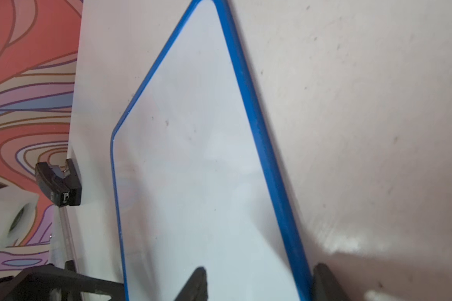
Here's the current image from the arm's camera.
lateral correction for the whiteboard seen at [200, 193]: left 40 mm
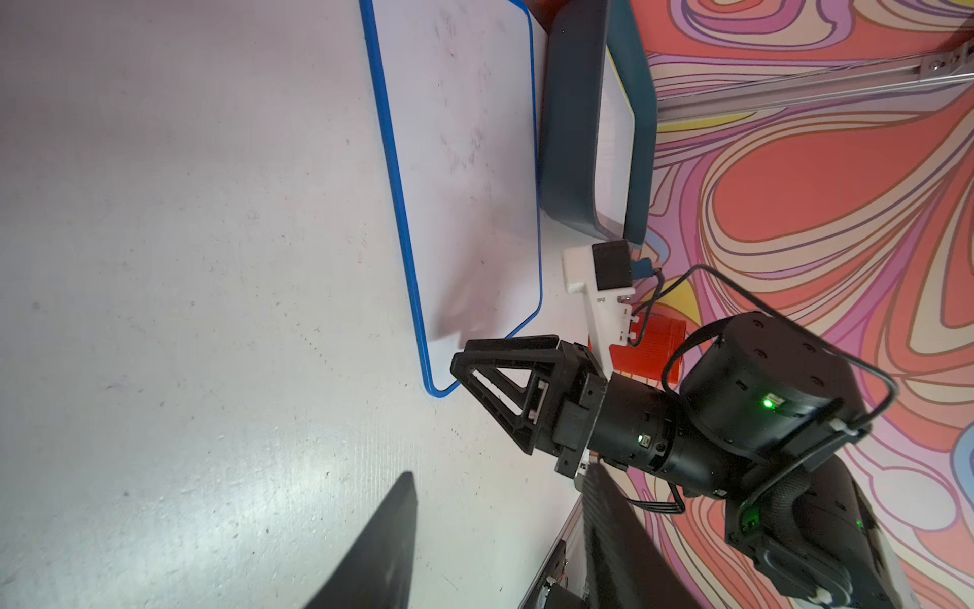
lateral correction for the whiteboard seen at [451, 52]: left 28 mm
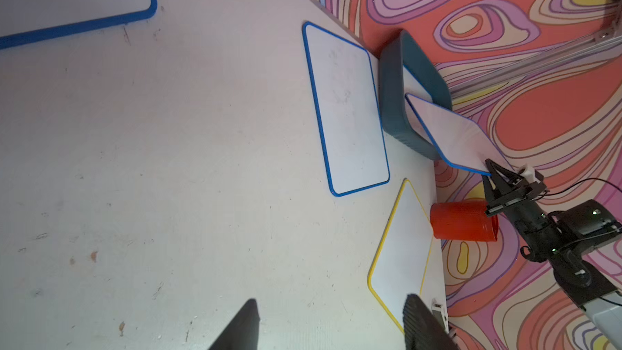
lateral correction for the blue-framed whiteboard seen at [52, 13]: left 229 mm
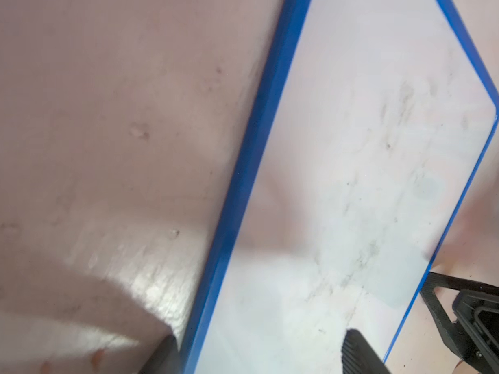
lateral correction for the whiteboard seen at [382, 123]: right 57 mm
